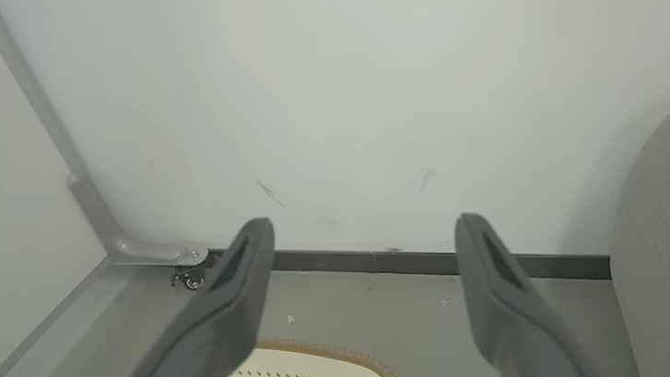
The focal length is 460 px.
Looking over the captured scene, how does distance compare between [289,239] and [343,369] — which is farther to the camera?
[289,239]

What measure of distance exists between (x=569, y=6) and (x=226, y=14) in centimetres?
38.4

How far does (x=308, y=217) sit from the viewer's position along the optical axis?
2.360ft

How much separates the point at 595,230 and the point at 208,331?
2.105ft

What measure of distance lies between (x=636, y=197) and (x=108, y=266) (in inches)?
32.76

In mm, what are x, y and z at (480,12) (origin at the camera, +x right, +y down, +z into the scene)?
(153, -185, 505)

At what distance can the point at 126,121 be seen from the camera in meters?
0.712

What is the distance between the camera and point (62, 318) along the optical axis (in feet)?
2.446

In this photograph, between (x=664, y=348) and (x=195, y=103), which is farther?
(x=195, y=103)

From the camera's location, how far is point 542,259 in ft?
2.118

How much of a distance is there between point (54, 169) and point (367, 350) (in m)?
0.593

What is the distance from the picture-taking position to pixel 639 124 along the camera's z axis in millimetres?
516

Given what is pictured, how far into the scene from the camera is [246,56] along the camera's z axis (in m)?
0.605

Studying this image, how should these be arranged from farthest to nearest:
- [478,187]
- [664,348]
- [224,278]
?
[478,187] > [664,348] > [224,278]

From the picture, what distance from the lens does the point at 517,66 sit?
522 millimetres

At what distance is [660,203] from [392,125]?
311mm

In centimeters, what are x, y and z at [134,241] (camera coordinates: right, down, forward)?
(-38.0, 9.9, 85.3)

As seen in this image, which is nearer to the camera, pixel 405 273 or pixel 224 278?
pixel 224 278

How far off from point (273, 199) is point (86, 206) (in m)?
0.343

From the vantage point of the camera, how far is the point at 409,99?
22.71 inches

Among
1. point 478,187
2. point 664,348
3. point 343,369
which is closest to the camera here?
point 664,348

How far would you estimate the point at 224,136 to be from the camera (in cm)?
68.0

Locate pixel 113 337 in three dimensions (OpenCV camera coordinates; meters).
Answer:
(-0.388, 0.258, 0.767)
